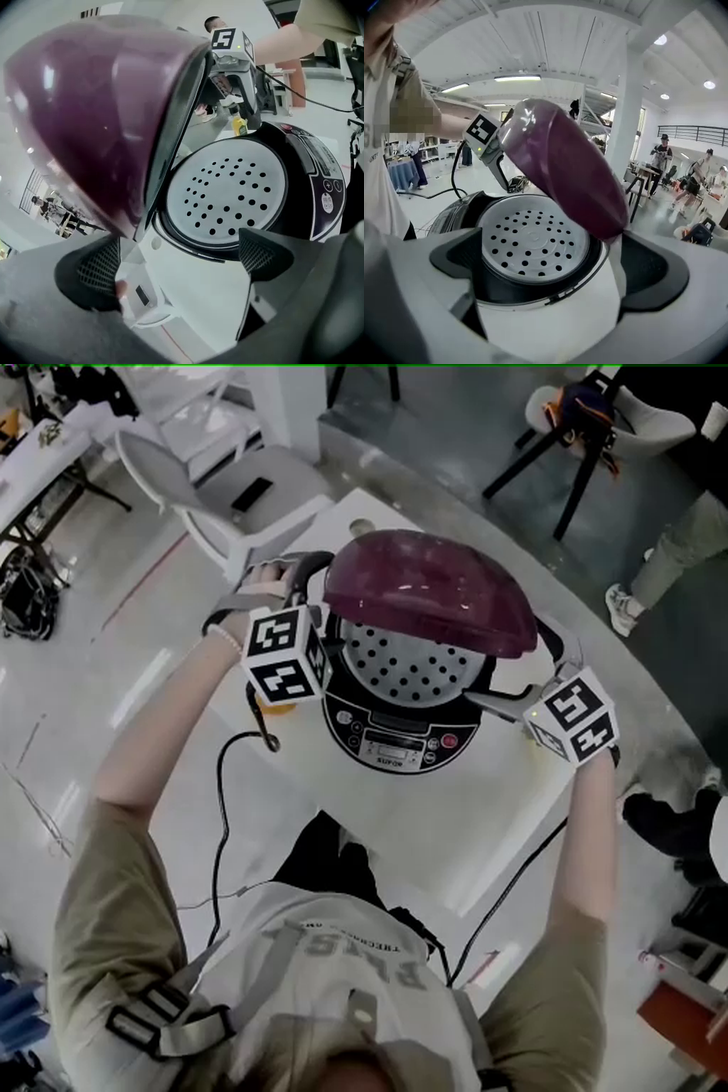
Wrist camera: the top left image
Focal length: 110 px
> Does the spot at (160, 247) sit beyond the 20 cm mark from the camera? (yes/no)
yes
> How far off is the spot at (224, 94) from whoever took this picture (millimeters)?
Approximately 224 mm.
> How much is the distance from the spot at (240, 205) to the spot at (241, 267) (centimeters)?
Approximately 19.0 cm.
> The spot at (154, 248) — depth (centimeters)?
About 40.4 cm from the camera.
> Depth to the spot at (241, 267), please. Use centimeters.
That's 21.7 cm.
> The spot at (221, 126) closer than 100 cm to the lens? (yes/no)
no
